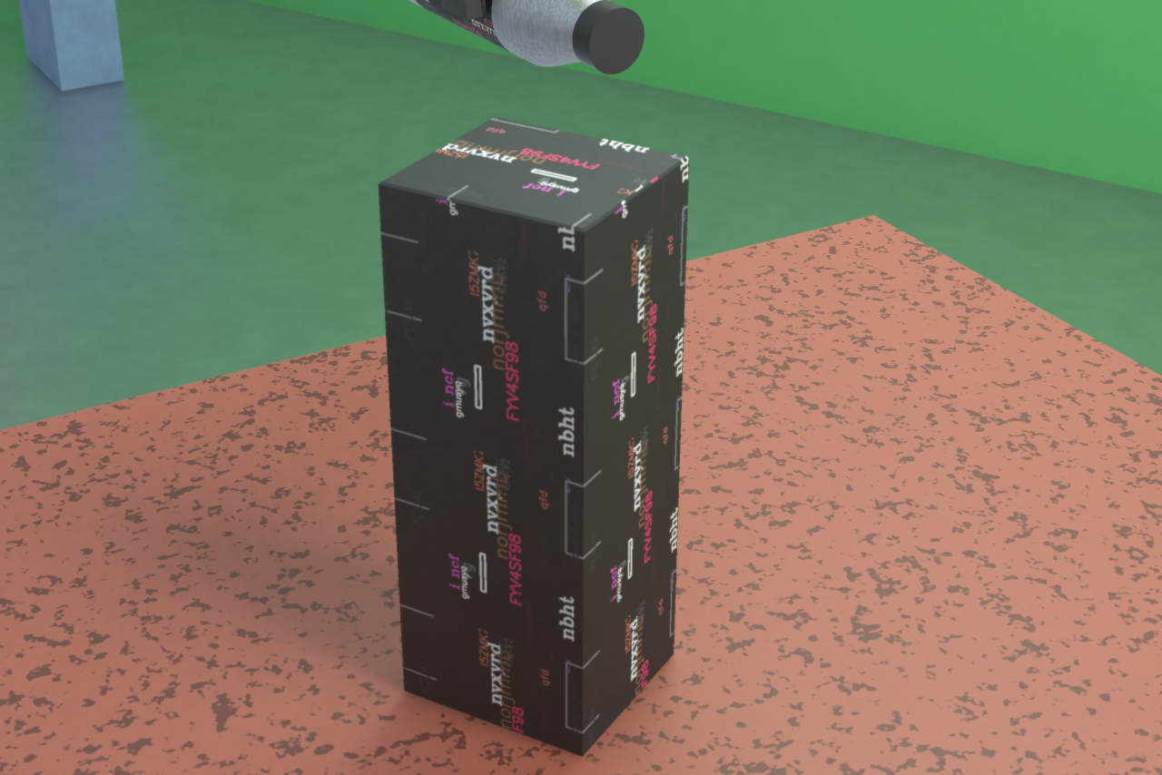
The segment joining the box located at (536, 422) and point (838, 423) has a length of 0.3 m.
The camera depth at the box located at (536, 422) is 0.6 m.
Measured from the camera, the farther of point (919, 222) and point (605, 423) is point (919, 222).
Between point (502, 480) and point (838, 423), the lens is nearest to point (502, 480).
Relative to the camera, point (39, 78) sits at a depth of 3.5 m.
Relative to the camera, point (683, 146) sits at a depth of 3.2 m.
